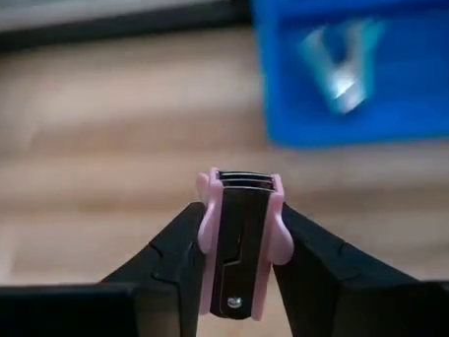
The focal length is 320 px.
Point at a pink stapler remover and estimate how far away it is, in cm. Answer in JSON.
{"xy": [244, 237], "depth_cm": 9.0}
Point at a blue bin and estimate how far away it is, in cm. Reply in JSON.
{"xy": [445, 95], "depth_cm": 20.5}
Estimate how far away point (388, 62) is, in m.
0.216
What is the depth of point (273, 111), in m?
0.190
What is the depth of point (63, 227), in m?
0.233
